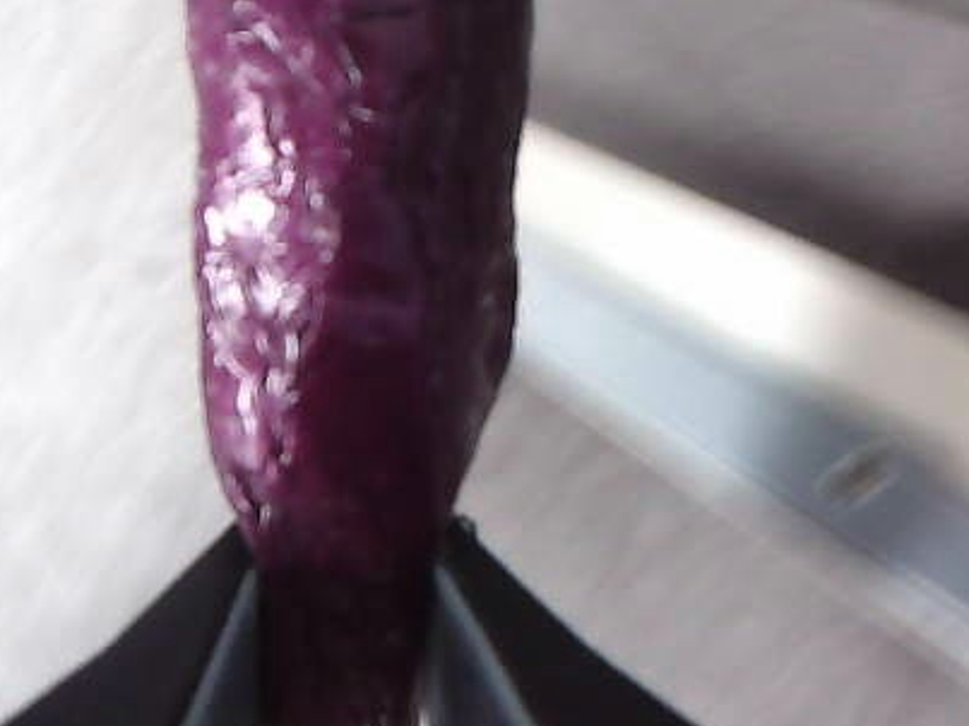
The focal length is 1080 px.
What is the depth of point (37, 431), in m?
0.415
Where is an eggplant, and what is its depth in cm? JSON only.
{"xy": [352, 244], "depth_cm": 9.8}
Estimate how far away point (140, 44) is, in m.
0.433
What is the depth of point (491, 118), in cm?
9.9
